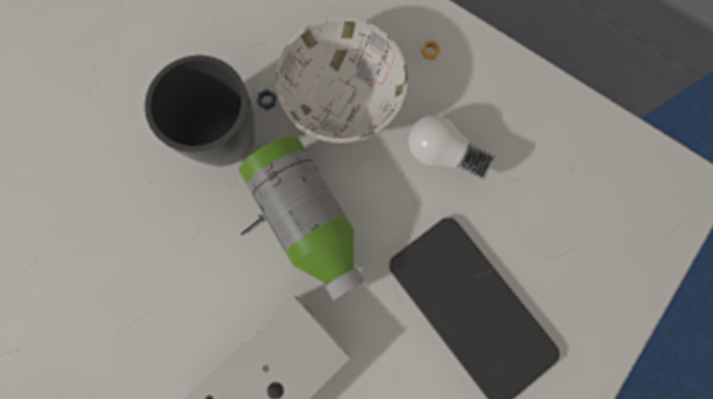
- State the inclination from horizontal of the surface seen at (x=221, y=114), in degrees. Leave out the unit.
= 2
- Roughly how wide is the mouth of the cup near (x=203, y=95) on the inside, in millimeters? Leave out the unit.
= 70
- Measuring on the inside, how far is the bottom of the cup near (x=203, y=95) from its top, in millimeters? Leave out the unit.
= 81
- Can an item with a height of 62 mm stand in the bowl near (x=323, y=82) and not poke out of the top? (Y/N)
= N
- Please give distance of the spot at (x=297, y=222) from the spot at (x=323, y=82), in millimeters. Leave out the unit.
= 149
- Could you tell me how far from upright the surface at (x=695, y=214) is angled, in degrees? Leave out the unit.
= 90
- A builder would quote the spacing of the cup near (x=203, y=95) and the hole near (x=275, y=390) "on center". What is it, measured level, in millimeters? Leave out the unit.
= 225
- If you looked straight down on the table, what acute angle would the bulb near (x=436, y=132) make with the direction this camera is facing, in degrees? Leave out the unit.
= 61
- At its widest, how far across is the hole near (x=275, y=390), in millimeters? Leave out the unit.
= 14
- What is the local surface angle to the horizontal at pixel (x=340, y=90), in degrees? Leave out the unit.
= 0
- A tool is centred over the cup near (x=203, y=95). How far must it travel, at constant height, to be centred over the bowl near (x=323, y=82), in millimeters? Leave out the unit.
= 116
